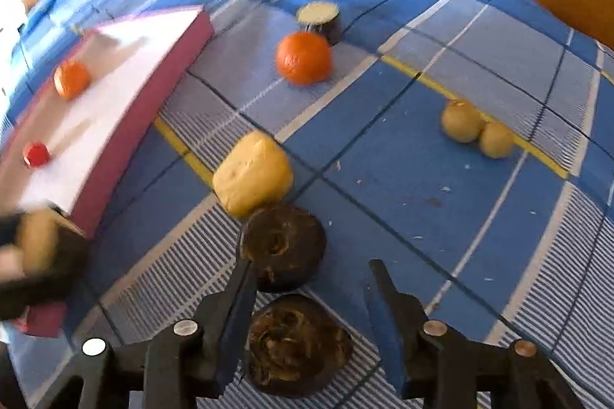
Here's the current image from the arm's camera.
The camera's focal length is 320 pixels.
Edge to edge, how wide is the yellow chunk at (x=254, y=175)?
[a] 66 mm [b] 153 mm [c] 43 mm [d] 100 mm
[c]
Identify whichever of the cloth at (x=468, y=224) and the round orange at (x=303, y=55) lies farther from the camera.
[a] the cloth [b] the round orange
[b]
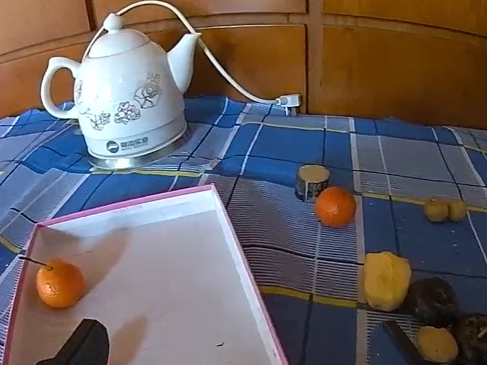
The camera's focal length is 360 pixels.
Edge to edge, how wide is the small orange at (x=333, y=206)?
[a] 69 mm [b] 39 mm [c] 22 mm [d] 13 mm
[b]
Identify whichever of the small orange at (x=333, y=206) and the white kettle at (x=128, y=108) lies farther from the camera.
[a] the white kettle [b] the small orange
[a]
